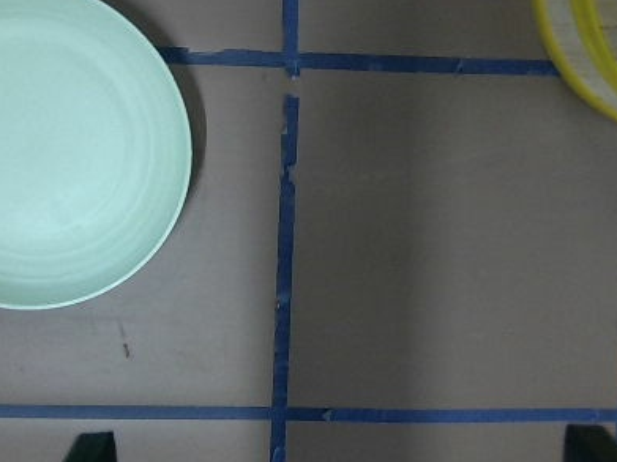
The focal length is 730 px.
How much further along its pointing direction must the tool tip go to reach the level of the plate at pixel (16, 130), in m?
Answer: Roughly 0.297 m ahead of the tips.
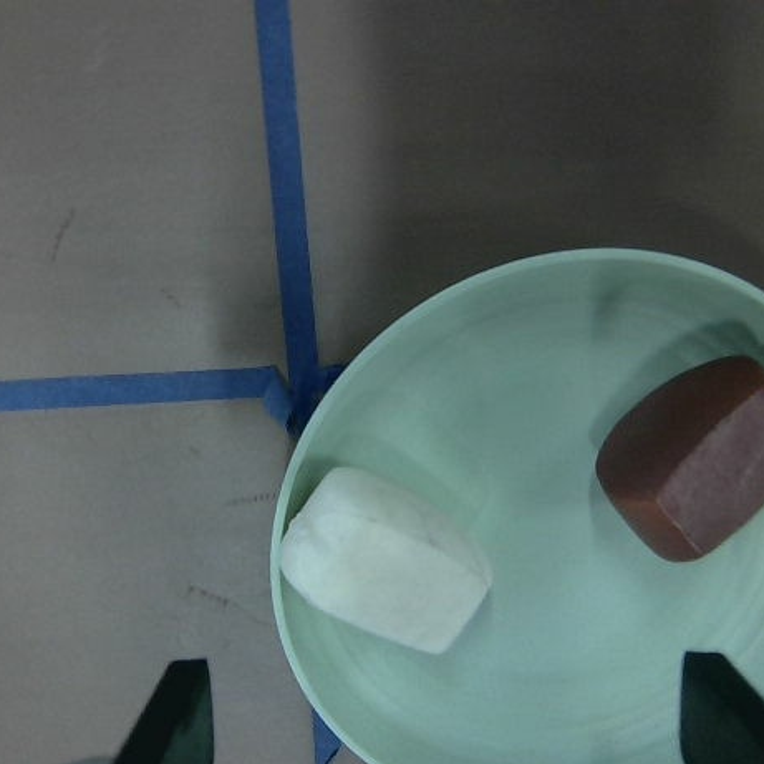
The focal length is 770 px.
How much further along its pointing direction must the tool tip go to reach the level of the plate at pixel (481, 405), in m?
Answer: Roughly 0.096 m ahead of the tips.
